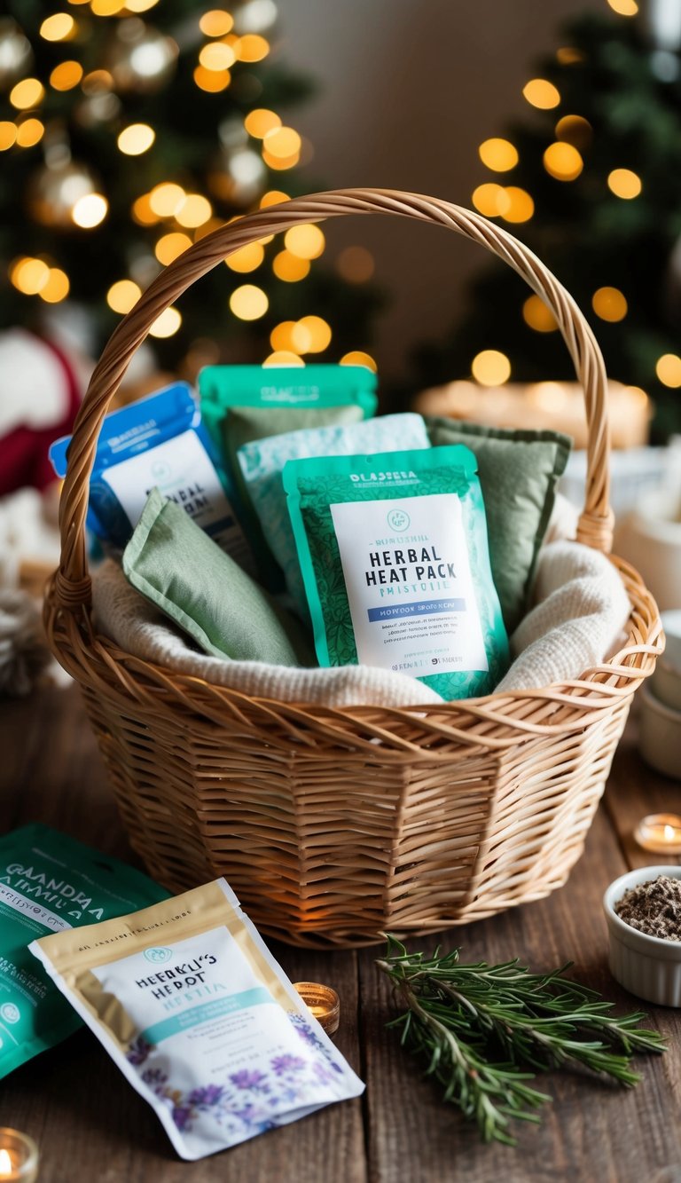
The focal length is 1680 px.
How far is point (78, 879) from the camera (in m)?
0.905
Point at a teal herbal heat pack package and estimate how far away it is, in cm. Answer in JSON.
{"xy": [400, 565], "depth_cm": 91.4}
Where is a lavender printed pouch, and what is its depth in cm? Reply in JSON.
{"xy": [200, 1019], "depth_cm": 78.7}
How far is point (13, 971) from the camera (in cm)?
82.8
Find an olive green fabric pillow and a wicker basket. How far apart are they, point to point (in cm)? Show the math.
Olive green fabric pillow: pixel (511, 498), depth ≈ 100.6 cm
Wicker basket: pixel (348, 769), depth ≈ 81.1 cm
Difference in the image plane ≈ 17.3 cm
Depth difference = 100.6 - 81.1 = 19.5 cm
Straight-line distance = sqrt(difference in the image plane^2 + depth difference^2) = sqrt(17.3^2 + 19.5^2) = 26.1 cm
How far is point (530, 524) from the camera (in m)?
1.008
